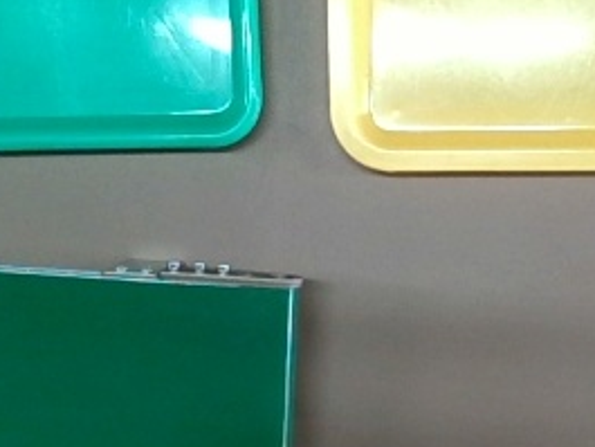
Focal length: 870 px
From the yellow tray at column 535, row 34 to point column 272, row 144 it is 178 millimeters.
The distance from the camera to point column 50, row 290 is 523 millimeters.
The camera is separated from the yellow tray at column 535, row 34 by 539 millimeters.
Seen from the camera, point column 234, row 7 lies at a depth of 557 millimeters.
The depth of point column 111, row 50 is 576 millimeters.
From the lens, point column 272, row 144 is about 567 millimeters away.
